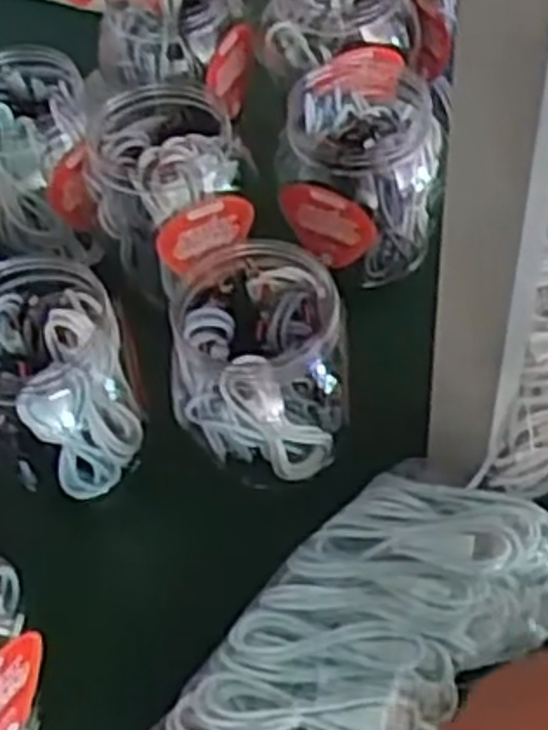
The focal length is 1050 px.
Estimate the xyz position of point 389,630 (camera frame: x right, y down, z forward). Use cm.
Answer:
(6.1, 14.1, 55.4)

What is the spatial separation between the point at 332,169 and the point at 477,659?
0.31 meters

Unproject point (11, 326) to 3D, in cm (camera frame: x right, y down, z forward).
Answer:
(-15.4, -2.2, 61.9)

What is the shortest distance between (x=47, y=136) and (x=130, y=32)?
4.65 inches

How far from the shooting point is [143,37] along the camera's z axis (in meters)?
0.77

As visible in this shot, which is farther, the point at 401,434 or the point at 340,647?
the point at 401,434

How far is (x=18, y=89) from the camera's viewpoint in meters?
0.76

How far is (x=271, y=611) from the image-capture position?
22.59 inches

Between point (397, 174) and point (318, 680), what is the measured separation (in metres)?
0.33

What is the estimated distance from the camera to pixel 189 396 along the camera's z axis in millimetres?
597

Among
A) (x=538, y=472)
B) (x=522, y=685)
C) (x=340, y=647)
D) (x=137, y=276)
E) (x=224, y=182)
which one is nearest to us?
(x=522, y=685)

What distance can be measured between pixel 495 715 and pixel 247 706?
158mm

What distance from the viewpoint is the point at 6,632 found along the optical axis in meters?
0.52

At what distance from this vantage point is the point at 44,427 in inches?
23.53

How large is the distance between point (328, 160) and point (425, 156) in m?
0.07

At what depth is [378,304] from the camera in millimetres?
840

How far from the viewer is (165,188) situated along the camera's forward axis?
0.66 m

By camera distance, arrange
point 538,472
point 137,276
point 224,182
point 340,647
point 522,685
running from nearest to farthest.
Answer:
1. point 522,685
2. point 340,647
3. point 538,472
4. point 224,182
5. point 137,276

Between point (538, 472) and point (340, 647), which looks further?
point (538, 472)

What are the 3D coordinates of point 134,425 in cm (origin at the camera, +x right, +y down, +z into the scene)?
(-8.6, 3.8, 65.0)

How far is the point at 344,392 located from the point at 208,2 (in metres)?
0.34

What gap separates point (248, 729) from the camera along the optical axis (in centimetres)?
52.5

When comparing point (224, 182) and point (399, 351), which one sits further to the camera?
point (399, 351)
